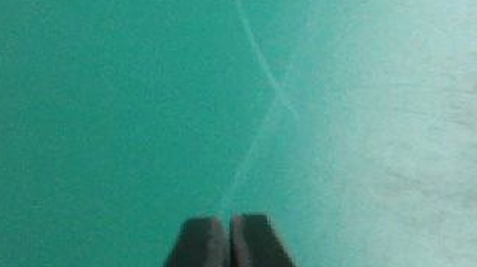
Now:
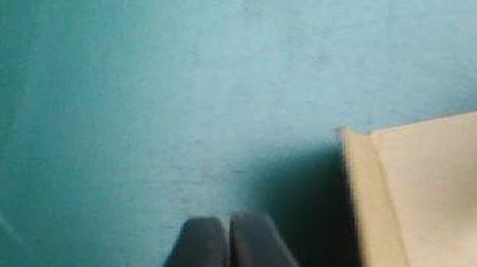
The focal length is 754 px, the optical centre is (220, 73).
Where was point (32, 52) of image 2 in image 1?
out of view
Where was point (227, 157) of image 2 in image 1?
out of view
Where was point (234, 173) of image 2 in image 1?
out of view
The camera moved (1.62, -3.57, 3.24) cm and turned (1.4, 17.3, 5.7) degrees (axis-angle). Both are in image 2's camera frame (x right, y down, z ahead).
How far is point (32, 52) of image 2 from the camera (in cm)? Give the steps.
Match in image 1: out of view, so can't triangulate
Estimated depth ~ 32.3 cm
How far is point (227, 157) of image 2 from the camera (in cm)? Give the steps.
Match in image 1: out of view, so can't triangulate
Estimated depth ~ 32.9 cm
